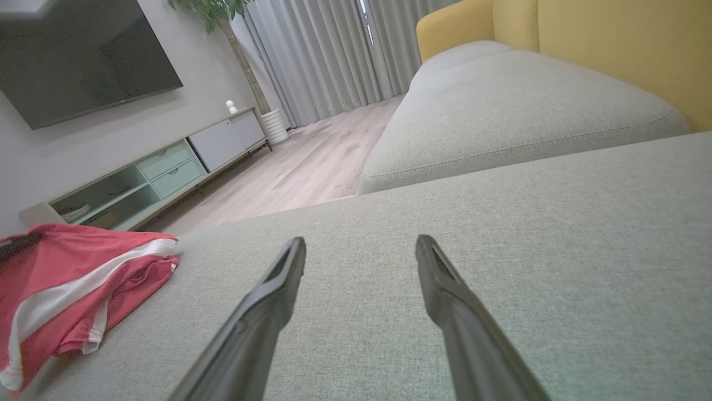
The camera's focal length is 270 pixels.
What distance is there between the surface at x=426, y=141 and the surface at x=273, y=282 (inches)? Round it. roughly 21 inches
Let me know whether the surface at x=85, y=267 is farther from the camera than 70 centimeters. no
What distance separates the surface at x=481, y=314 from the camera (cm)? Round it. Roughly 7 centimeters from the viewpoint.
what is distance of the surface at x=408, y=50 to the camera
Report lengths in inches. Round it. About 118 inches.
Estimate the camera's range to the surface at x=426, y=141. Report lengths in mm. Roughly 548 millimeters from the viewpoint.
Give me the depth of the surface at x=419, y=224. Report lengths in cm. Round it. I'd estimate 27 centimeters.
